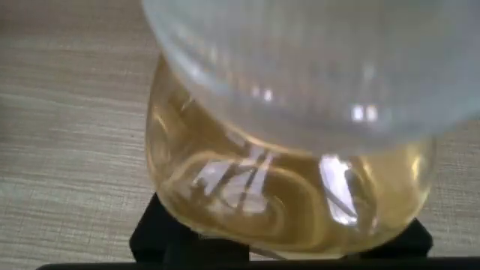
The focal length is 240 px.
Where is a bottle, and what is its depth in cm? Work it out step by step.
Position in the image: (302, 93)
Edges: (147, 127), (446, 127)
Span in pixels = 446 − 147 = 299 px
Real span ≈ 23.7 cm
Depth = focal length × real span ÷ span in pixels = 240 × 23.7 ÷ 299 = 19.0 cm
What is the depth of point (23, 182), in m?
0.193
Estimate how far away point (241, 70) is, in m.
0.217
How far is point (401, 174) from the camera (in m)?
0.174
